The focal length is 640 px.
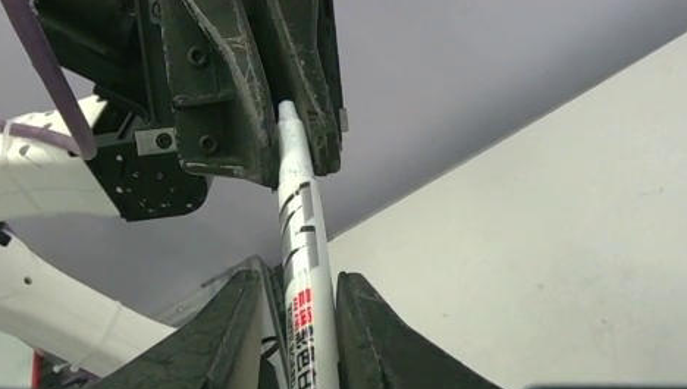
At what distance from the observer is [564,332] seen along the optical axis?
0.587 m

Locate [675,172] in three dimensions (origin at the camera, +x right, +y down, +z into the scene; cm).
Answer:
(33.3, -2.2, 65.5)

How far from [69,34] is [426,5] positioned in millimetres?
527

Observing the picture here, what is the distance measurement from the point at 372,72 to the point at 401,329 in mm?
686

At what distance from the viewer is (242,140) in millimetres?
193

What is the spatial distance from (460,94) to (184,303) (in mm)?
470

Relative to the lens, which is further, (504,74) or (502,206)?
(504,74)

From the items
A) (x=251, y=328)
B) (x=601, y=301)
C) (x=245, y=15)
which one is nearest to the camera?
(x=251, y=328)

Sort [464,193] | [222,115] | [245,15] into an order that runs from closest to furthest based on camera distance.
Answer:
[245,15], [222,115], [464,193]

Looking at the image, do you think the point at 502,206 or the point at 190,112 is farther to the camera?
the point at 502,206

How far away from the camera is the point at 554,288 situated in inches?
24.56

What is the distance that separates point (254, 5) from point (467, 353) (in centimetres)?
49.5

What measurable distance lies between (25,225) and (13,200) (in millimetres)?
432

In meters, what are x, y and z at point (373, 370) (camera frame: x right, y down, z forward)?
(0.004, 0.024, 0.087)

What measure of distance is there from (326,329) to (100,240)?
2.456 feet

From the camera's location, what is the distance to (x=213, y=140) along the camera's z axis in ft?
0.681

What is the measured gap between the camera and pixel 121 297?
864 millimetres

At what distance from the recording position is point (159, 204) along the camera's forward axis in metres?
0.358

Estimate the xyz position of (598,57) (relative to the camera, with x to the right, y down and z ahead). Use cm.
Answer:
(32.7, -17.6, 84.1)

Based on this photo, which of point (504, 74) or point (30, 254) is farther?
point (504, 74)

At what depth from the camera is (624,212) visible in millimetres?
649

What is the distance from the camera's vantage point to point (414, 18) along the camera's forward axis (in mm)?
748

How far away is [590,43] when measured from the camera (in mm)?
825
